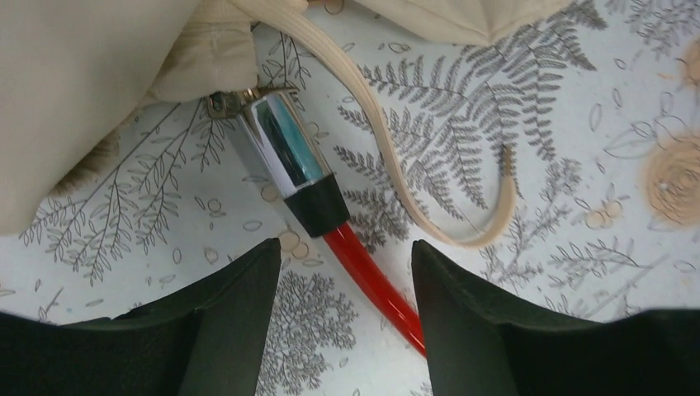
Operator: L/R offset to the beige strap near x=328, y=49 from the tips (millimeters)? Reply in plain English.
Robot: About 7 mm left.
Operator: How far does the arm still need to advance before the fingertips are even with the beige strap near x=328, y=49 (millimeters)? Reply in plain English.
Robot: Estimated 57 mm.
